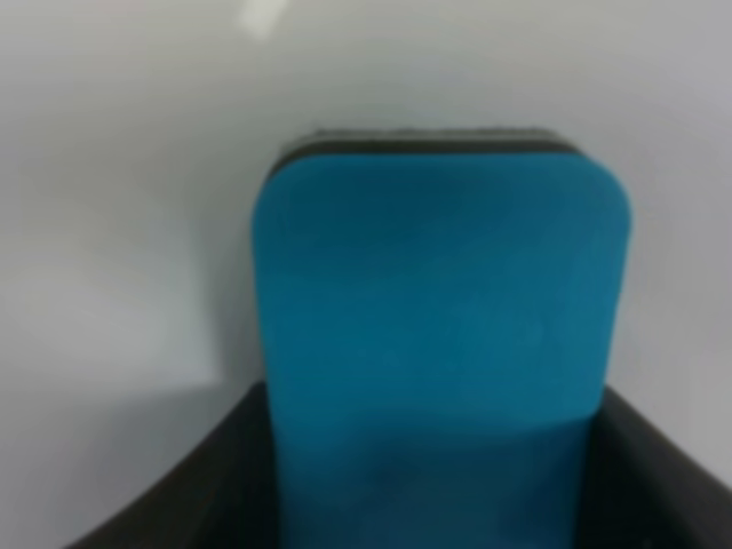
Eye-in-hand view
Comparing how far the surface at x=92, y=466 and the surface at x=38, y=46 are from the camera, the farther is the surface at x=92, y=466.
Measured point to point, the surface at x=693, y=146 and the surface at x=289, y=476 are 0.080 m apart.
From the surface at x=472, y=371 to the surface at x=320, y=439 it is 0.025 m.
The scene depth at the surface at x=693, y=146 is 0.108 m.
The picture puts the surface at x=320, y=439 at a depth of 0.103 m.
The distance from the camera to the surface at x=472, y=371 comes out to 0.099 m.
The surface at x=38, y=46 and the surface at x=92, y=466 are 0.070 m apart.
